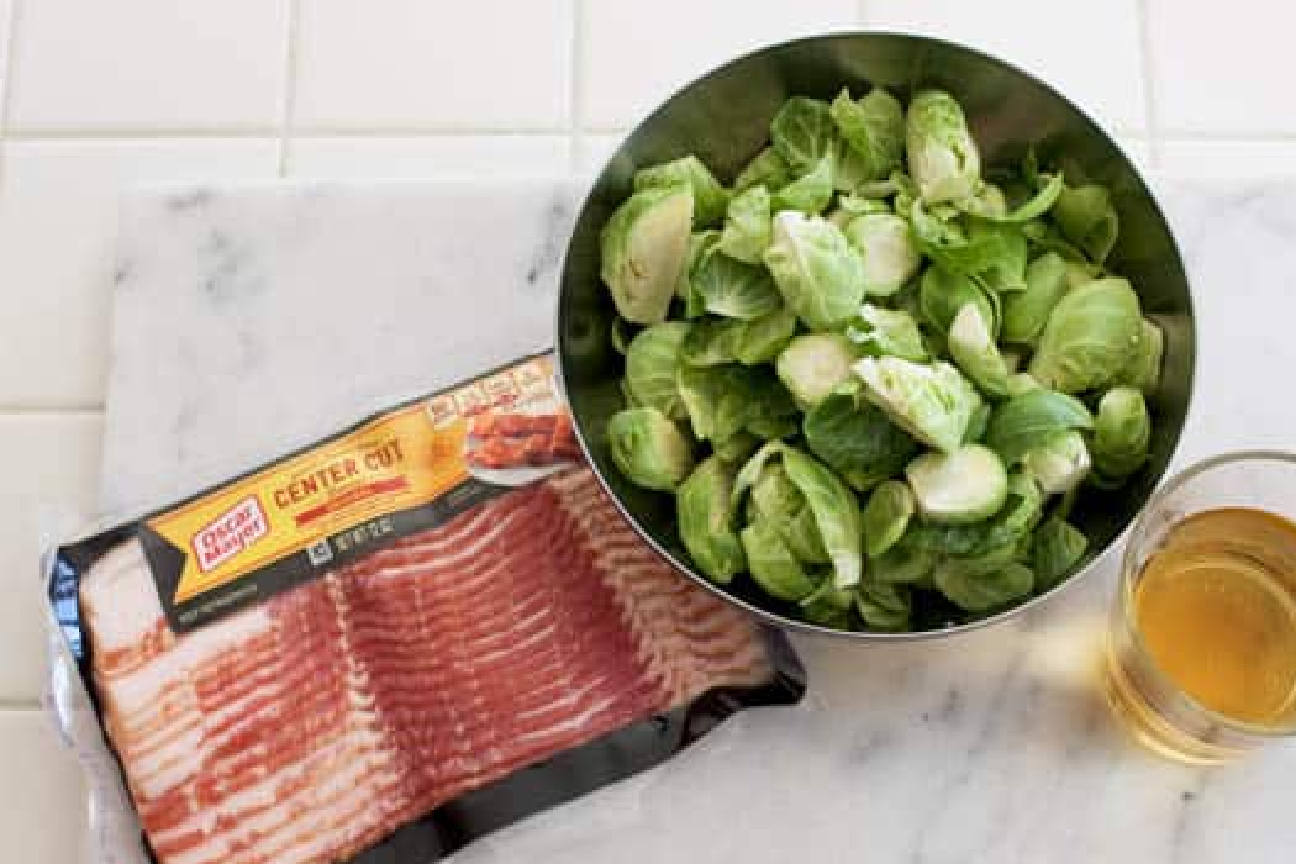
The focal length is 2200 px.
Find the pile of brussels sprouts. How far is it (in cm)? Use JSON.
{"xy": [875, 361], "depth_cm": 66.6}
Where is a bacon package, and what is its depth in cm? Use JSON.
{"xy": [391, 655], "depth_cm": 76.8}
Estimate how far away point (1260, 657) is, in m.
0.74
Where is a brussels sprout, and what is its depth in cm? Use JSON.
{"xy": [648, 250], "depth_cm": 70.0}
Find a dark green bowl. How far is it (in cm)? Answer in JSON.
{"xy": [1001, 137], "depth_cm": 72.9}
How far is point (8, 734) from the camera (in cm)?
79.2
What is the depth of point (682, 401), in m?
0.70
